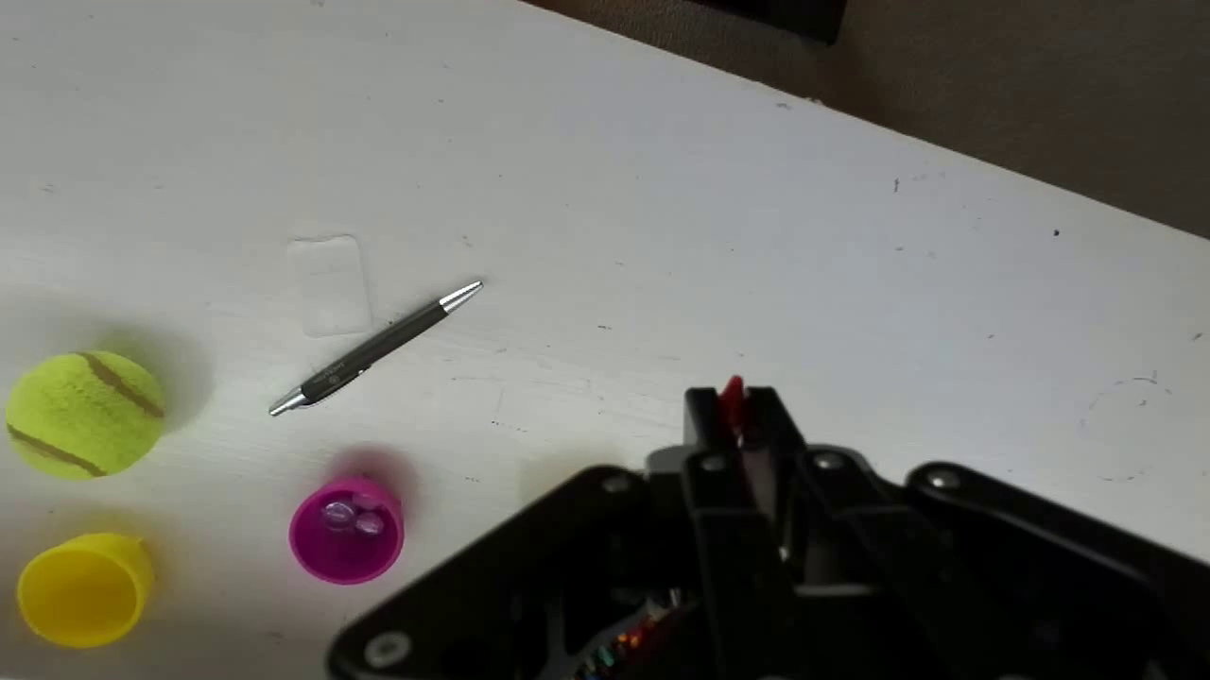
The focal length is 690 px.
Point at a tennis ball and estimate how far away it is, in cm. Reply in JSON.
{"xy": [84, 416], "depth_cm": 32.1}
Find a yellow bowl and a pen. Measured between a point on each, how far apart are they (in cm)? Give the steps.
Yellow bowl: pixel (84, 590), depth ≈ 38.5 cm
Pen: pixel (378, 348), depth ≈ 38.3 cm
Difference across the image ≈ 21.2 cm
Depth difference = 38.5 - 38.3 = 0.2 cm
Straight-line distance = √(difference across the image² + depth difference²) = √(21.2² + 0.2²) = 21.2 cm
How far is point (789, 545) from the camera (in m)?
0.133
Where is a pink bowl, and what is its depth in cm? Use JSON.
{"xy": [345, 566], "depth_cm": 39.1}
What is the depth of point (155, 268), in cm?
36.5
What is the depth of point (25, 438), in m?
0.318
